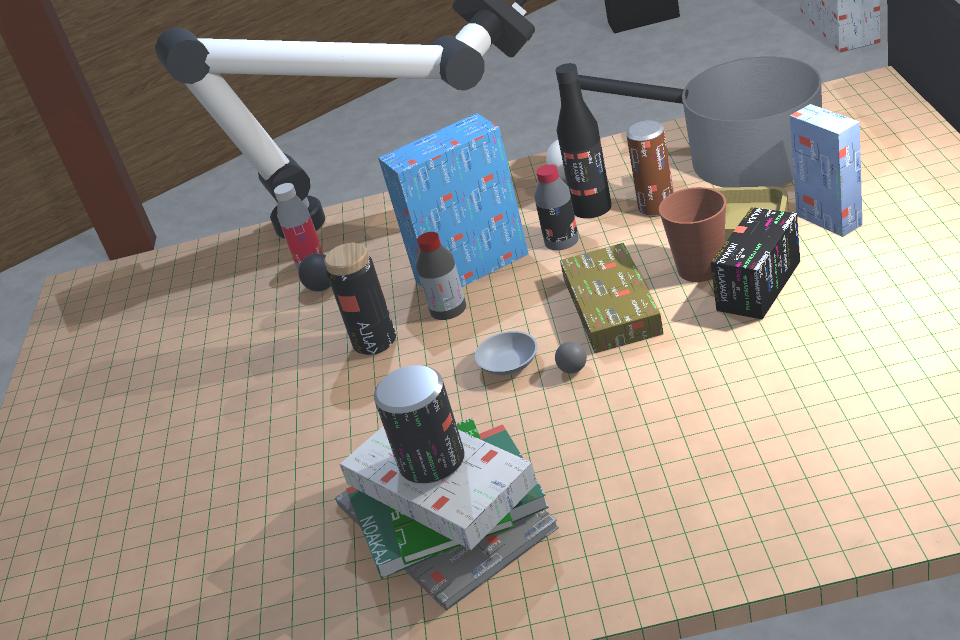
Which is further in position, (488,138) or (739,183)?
(739,183)

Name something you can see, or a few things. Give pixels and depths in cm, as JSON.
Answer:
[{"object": "box", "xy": [449, 498], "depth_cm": 123.3}, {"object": "ball", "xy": [570, 357], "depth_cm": 145.1}]

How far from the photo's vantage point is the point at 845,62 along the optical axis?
3709 millimetres

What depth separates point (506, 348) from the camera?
1.54 metres

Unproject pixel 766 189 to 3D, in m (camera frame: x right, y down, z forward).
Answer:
(0.406, -0.185, 1.670)

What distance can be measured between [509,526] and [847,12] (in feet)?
9.64

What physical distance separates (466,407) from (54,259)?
2712 millimetres

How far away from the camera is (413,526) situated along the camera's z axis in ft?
4.13

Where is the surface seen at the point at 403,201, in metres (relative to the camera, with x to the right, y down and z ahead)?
(-0.103, -0.159, 1.584)

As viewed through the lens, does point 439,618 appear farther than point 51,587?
No

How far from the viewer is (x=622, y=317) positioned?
1488 millimetres

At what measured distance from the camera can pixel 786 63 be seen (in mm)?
1782

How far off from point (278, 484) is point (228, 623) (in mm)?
208

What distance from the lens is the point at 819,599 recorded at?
1149 mm

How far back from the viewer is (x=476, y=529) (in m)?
1.21

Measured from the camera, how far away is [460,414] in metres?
1.46

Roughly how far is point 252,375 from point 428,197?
34.5cm

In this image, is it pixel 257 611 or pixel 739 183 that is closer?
pixel 257 611
